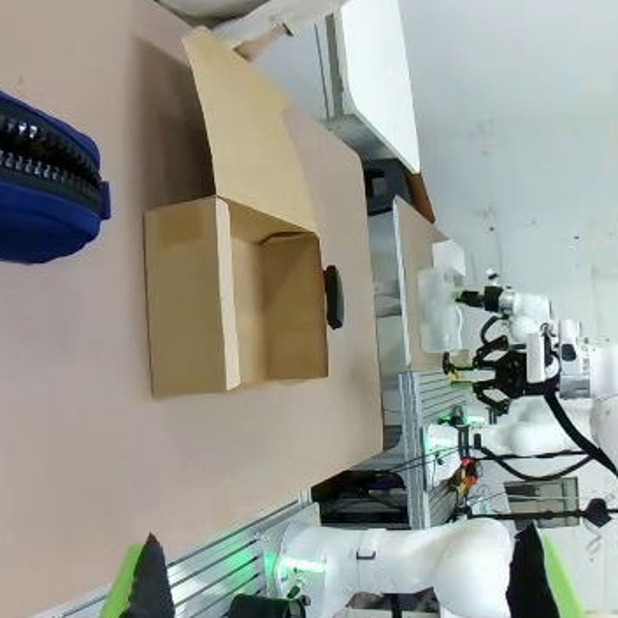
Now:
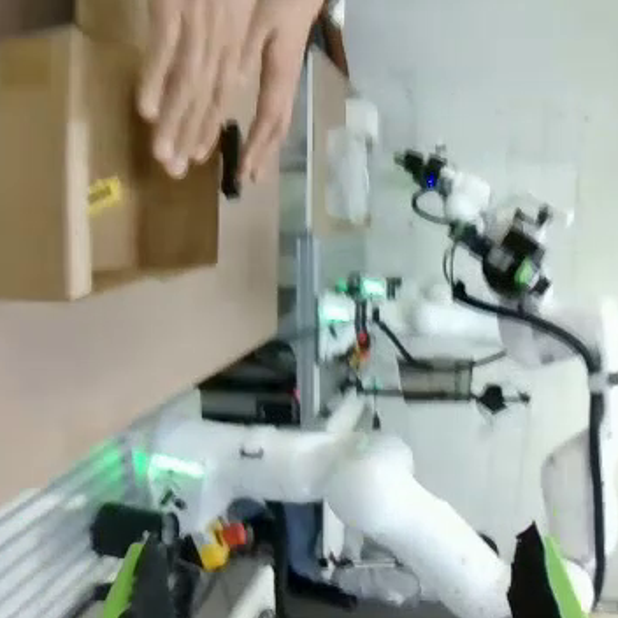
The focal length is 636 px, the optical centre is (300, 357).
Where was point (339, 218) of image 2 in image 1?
[436, 354]
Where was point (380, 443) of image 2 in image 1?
[478, 530]
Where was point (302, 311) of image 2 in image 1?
[409, 443]
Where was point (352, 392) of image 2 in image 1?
[462, 518]
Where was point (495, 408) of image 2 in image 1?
[601, 522]
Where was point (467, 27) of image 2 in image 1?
[537, 159]
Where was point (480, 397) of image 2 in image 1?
[585, 513]
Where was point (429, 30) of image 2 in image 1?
[502, 167]
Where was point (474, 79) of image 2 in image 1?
[551, 209]
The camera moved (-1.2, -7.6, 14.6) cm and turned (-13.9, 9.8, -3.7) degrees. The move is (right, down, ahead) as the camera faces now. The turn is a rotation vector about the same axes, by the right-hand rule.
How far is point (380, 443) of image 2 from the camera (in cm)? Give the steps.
Same point in image 1: (478, 530)
Lens distortion: too large to triangulate
Estimated depth: about 91.3 cm
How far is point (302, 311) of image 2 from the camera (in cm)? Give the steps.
Same point in image 1: (409, 443)
Lens distortion: small
With the camera's turn undone = (409, 443) rotated by (13.9, -9.8, 3.7) degrees = (298, 291)
Parallax in y = 291 - 311 = -20 px
Pixels from centre = 291 - 357 = -66 px
Depth = (focal length * move down - pixels from centre * move ahead) / parallax = (636 * (-7.6) - (-66) * 14.6) / (-20) = (-4833.6 - (-963.6)) / (-20) = -3870 / (-20) = 193.5 cm
